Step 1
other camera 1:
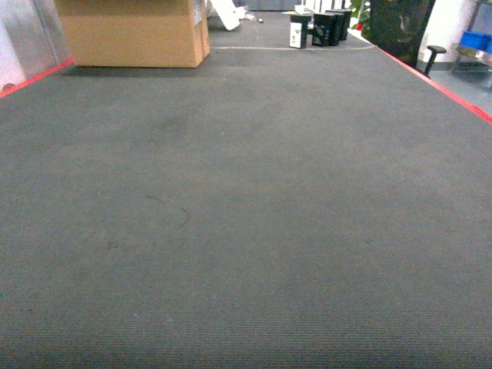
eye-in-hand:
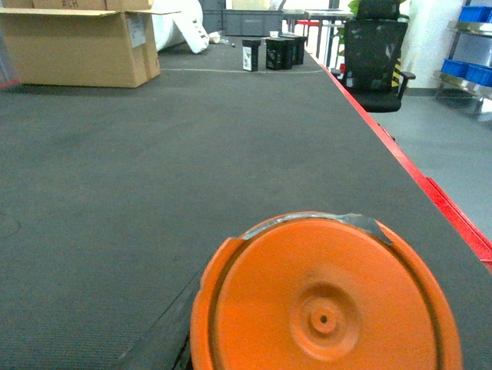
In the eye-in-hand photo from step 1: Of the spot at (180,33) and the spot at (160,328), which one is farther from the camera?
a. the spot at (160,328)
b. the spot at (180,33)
b. the spot at (180,33)
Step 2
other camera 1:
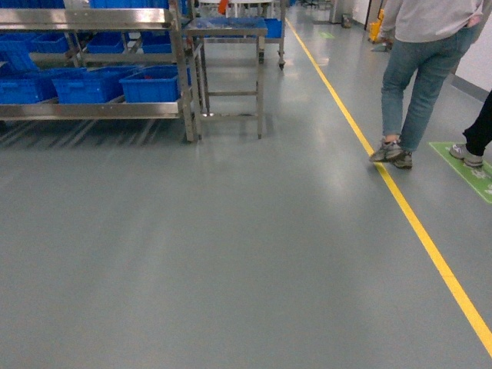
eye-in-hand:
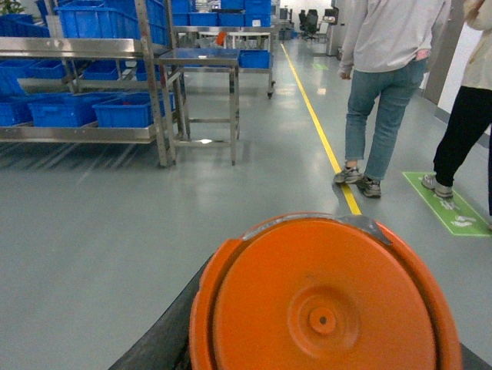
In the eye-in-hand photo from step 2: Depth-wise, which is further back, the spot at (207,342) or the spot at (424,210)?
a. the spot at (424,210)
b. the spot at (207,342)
a. the spot at (424,210)
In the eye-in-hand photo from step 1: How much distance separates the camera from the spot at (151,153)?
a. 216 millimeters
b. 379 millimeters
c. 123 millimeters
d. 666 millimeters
d. 666 millimeters
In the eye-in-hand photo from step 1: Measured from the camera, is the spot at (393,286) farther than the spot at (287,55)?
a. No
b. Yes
a. No
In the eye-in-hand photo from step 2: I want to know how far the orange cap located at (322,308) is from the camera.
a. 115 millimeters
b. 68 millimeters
b. 68 millimeters
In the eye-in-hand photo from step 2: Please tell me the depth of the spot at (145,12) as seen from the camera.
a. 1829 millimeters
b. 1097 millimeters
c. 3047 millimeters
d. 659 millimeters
a. 1829 millimeters
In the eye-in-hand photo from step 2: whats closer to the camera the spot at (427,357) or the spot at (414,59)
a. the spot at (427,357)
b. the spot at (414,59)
a. the spot at (427,357)
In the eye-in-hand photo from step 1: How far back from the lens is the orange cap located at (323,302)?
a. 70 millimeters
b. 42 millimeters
a. 70 millimeters
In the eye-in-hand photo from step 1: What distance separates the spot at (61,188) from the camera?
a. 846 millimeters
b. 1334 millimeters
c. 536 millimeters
c. 536 millimeters
